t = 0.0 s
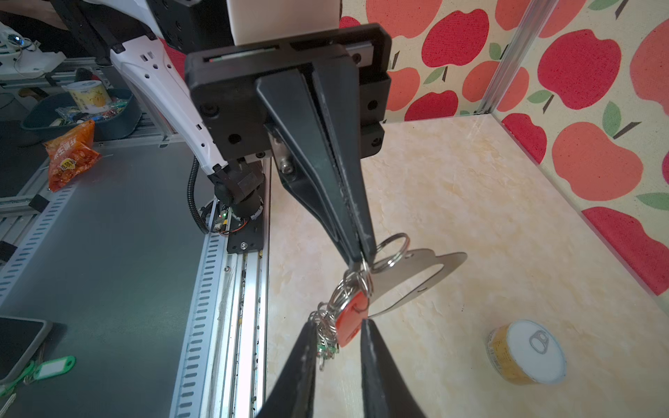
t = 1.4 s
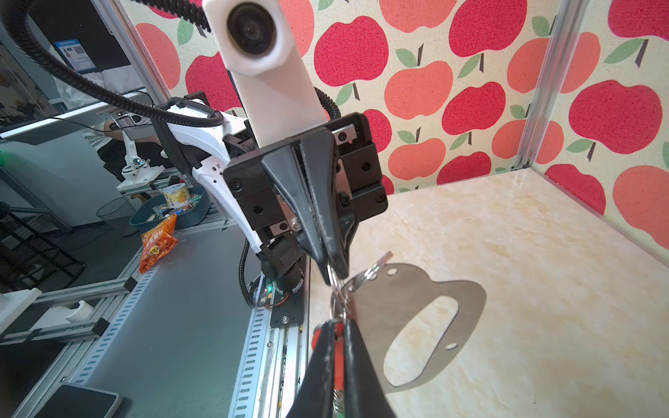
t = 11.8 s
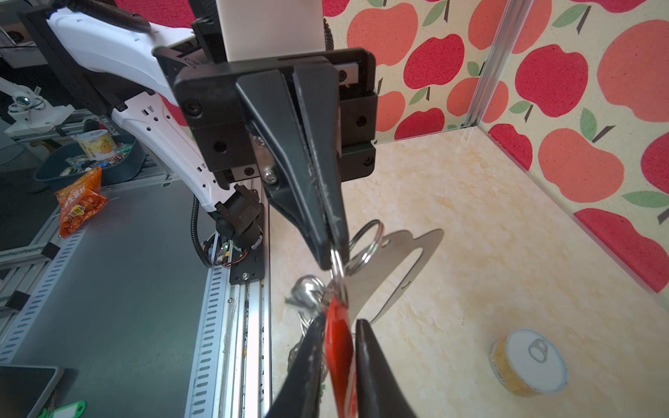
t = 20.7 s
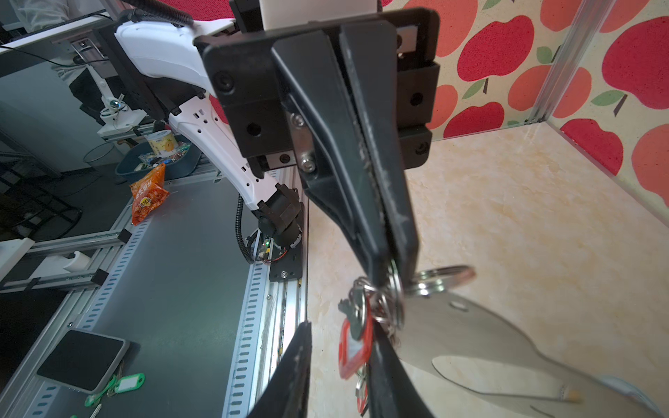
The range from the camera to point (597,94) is 56.7 cm.
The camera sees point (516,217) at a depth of 50.7 cm.
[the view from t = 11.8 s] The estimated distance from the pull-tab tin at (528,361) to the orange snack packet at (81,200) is 97.5 cm.
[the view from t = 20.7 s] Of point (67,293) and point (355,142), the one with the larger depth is point (67,293).
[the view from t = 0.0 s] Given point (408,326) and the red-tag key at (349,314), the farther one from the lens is point (408,326).
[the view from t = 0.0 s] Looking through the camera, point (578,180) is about 56.8 cm away.
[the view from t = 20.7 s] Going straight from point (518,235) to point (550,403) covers 26.3 cm.
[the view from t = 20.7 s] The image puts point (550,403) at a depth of 31.8 cm.
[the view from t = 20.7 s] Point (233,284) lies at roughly 51.1 cm from the camera.
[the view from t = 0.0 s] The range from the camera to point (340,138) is 9.5 cm.
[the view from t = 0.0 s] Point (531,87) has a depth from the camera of 65.7 cm.
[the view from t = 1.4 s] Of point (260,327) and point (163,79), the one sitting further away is point (163,79).
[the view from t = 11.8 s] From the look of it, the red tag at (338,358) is 8.3 cm from the camera.
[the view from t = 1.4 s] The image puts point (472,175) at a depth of 82.1 cm.
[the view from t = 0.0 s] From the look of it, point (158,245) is 48.4 cm from the camera.
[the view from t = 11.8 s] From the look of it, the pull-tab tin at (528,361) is 33.2 cm from the camera.
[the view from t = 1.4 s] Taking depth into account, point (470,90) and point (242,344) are 82.4 cm apart.
